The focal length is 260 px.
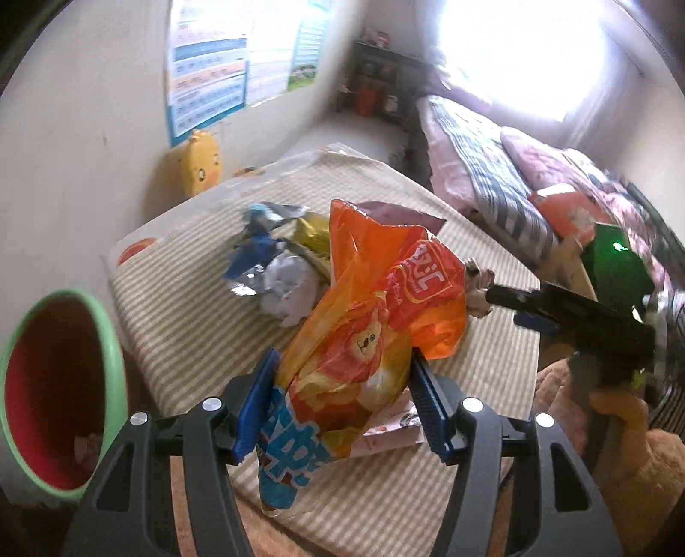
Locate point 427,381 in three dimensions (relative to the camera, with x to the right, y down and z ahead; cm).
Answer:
(3.2, 3.5, 9.2)

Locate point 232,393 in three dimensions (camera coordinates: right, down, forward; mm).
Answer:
(-39, 37, 81)

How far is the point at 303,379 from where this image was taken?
87 mm

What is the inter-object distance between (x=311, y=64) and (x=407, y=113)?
126.5 cm

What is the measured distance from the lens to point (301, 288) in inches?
9.46

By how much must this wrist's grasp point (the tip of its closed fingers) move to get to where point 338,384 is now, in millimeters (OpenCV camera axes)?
(-1, -2, -46)

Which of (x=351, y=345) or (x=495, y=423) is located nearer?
(x=495, y=423)

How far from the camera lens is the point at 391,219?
27.2 cm

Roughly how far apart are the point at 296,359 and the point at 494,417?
0.07 metres

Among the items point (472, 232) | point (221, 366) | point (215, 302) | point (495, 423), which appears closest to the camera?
point (495, 423)

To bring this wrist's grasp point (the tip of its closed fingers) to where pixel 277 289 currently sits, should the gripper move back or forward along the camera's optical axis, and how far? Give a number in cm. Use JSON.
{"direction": "forward", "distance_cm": 10.4}

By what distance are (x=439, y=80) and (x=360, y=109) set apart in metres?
0.79

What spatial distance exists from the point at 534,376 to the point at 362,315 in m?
0.35

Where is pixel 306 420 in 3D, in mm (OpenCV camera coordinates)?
(-13, 47, 84)

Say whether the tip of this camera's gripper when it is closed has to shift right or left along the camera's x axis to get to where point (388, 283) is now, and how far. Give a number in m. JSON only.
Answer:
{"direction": "right", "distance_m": 0.018}

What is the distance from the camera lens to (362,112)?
2032mm

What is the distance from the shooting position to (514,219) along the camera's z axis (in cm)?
49.0

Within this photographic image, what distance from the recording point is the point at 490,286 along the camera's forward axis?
0.20 metres

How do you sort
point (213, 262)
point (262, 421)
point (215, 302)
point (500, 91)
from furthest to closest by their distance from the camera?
point (500, 91), point (213, 262), point (215, 302), point (262, 421)

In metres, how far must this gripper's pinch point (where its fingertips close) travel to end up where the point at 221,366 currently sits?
0.15

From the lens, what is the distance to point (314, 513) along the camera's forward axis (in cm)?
16.2

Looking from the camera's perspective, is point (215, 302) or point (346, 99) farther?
point (346, 99)

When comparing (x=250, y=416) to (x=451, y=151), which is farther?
(x=451, y=151)

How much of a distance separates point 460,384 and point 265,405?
25.2 cm

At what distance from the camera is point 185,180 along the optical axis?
1.897 ft

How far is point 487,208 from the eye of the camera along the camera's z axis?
18.86 inches

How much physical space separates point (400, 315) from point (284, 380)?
0.168 ft
